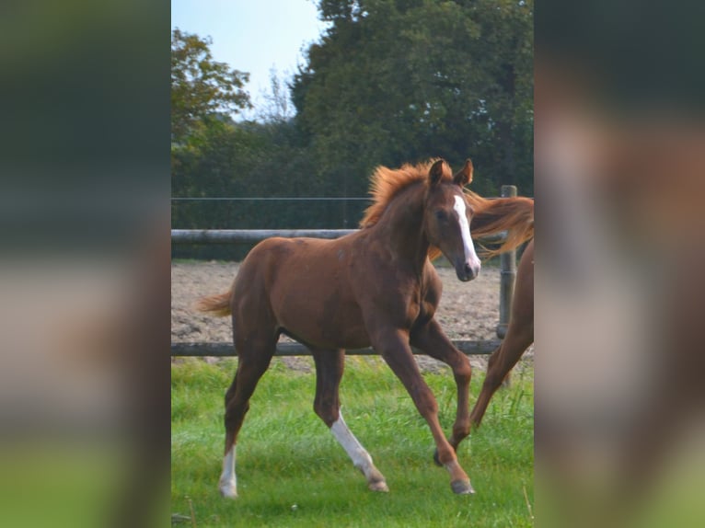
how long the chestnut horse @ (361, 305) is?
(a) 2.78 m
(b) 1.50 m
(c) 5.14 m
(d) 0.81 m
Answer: (b)
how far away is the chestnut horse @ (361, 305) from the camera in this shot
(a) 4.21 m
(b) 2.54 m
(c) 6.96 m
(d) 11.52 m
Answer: (a)
